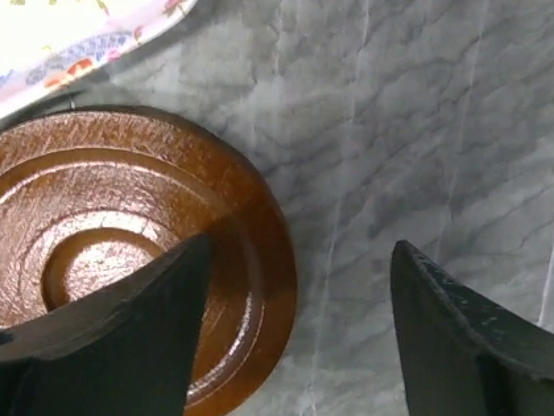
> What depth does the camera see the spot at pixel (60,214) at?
15.4 cm
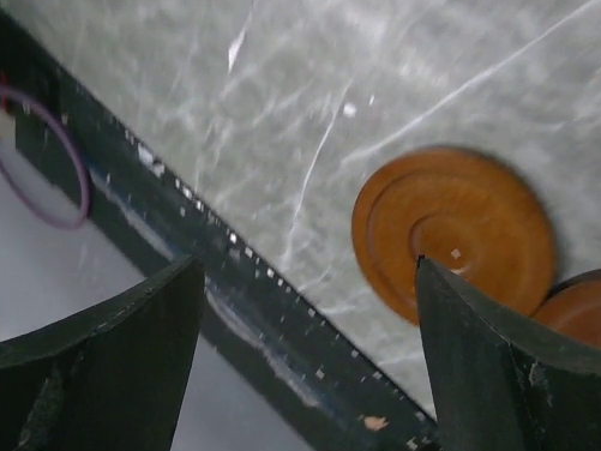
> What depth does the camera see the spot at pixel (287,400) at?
38.6 cm
